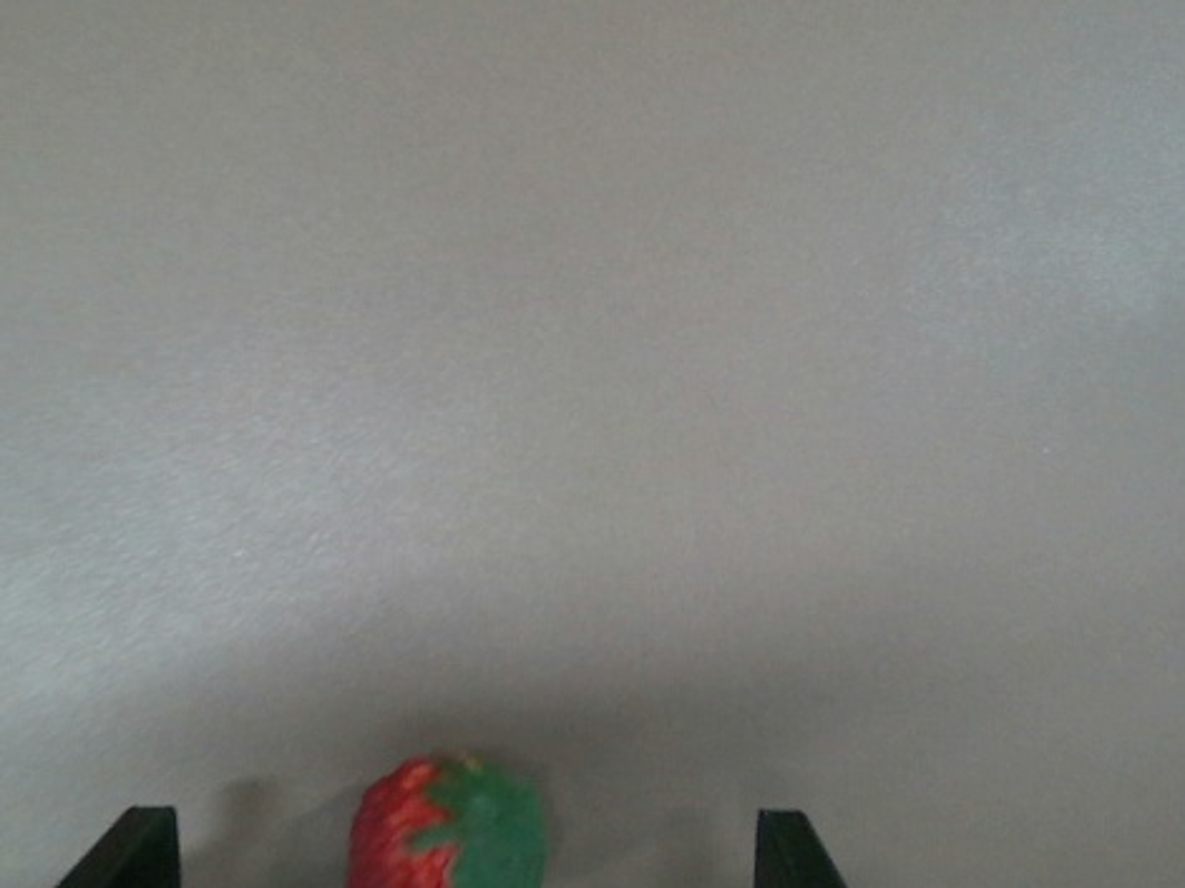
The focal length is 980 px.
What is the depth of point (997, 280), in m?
0.215
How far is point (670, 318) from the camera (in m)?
0.201
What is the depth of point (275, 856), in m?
0.172
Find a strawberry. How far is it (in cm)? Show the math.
Pixel: (446, 854)
Edges: (351, 847), (545, 857)
Size in pixels = √((545 − 351)² + (857 − 847)²) = 194 px
Actual size ≈ 3.3 cm
Distance from the camera = focal length × actual size ÷ size in pixels = 980 × 3.3 ÷ 194 = 16.7 cm
